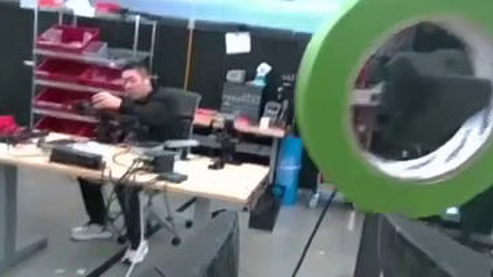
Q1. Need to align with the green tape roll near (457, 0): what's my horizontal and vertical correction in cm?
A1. right: 7.1 / up: 5.6

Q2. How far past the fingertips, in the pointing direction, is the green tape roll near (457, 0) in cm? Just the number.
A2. 10.7

